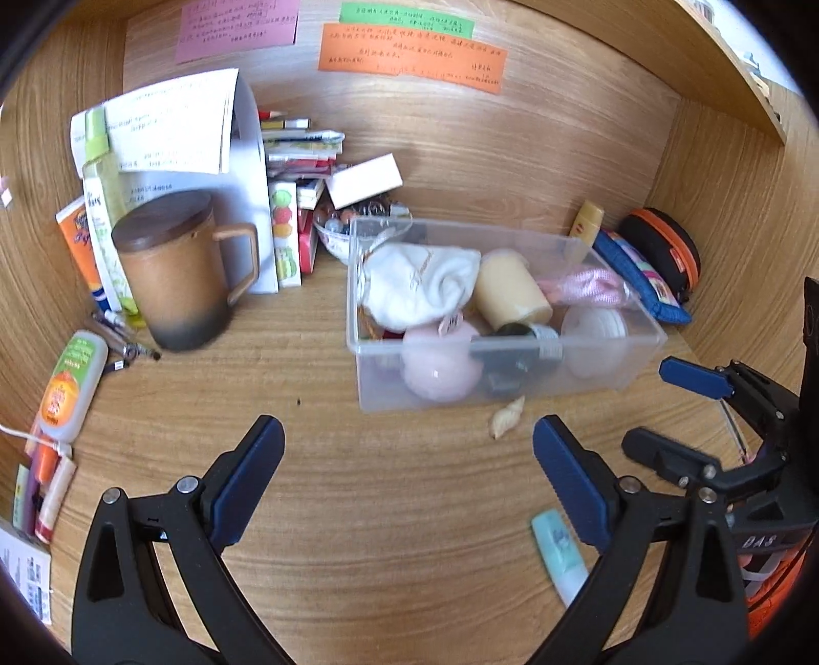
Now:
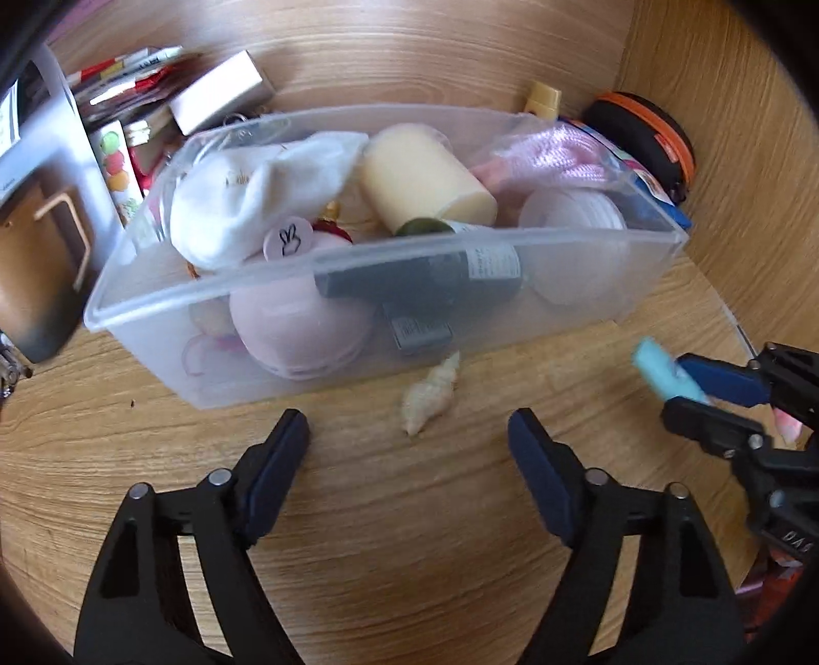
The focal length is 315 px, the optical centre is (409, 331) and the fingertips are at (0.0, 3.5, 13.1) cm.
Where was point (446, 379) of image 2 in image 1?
[517, 410]
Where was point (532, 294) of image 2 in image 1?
[566, 369]
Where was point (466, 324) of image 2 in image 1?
[529, 381]
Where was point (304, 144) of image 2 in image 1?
[450, 260]
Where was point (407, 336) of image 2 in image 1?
[497, 384]
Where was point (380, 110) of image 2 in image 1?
[486, 231]
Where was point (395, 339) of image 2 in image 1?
[490, 385]
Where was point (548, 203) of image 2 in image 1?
[582, 314]
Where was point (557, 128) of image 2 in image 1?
[594, 271]
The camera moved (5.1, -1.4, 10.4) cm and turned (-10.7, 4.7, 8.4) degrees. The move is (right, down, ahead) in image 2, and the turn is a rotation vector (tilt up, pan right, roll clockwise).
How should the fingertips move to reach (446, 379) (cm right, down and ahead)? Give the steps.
Same point in image 1: (517, 410)
Lens distortion: too large to triangulate
Depth by eye ~ 12.9 cm
Right of the camera = (x - centre x) * depth / focal length = (446 - 409) * 12.9 / 315 = 1.5 cm
Down from the camera = (y - centre y) * depth / focal length = (379 - 331) * 12.9 / 315 = 2.0 cm
Offset = (right, down, depth) - fingertips = (1.5, 2.0, 12.9) - (0.0, 3.5, 13.1) = (1.5, -1.5, -0.2) cm
Is that point where the fingertips would close? maybe
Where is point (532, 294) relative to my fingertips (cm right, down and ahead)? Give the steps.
Same point in image 1: (566, 369)
Lens distortion: small
With the camera's turn undone = (566, 369) rotated by (10.7, -4.7, -8.4) degrees = (535, 289)
Disparity in y = 289 - 294 = -5 px, too small to triangulate
Depth by eye ~ 12.0 cm
Right of the camera ~ 5.0 cm
Down from the camera ~ -1.5 cm
Offset = (right, down, depth) - fingertips = (5.0, -1.5, 12.0) - (0.0, 3.5, 13.1) = (5.0, -5.0, -1.1) cm
Is that point where the fingertips would close? no
